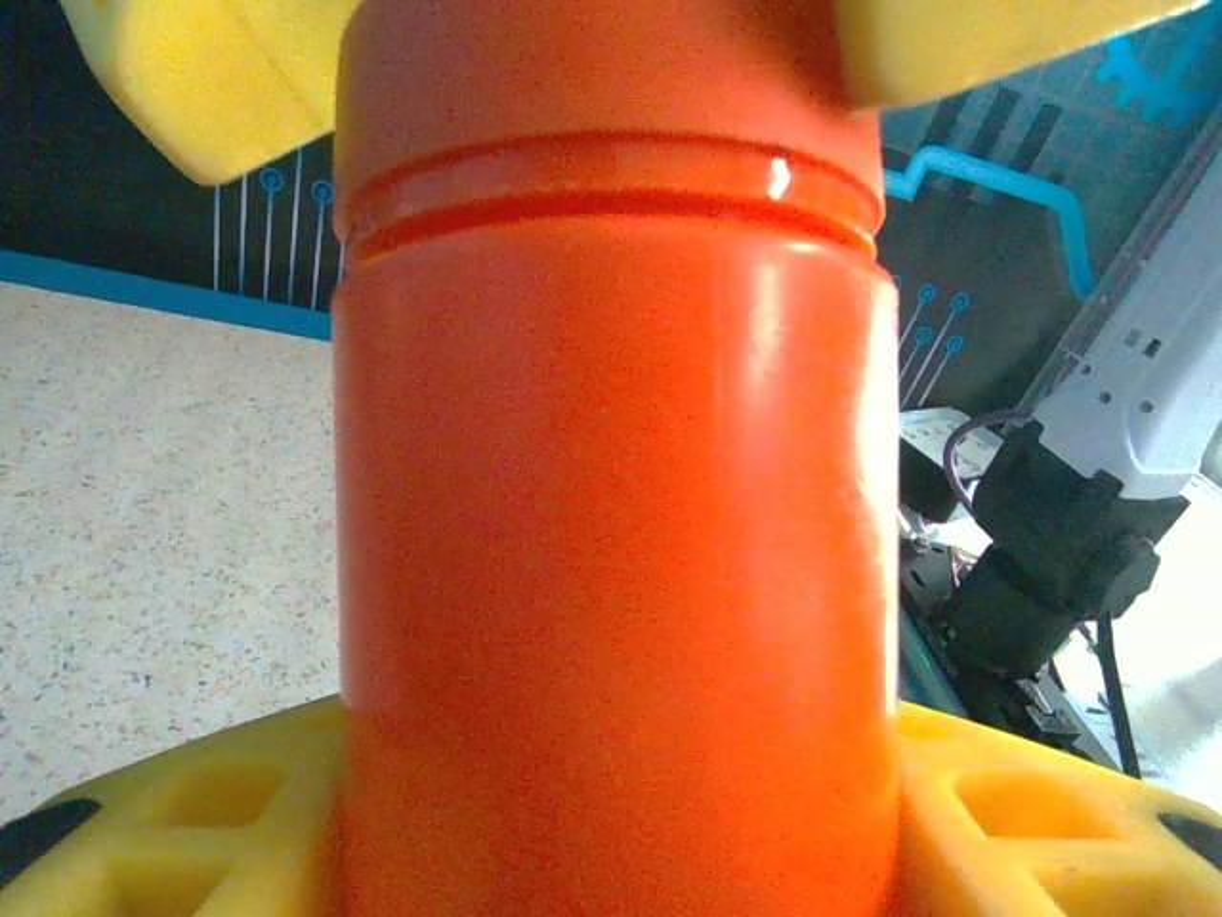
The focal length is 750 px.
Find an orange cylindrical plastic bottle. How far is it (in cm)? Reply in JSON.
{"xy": [617, 304], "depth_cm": 4.8}
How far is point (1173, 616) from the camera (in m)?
0.589
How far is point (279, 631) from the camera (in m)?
0.334
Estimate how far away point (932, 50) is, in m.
0.050
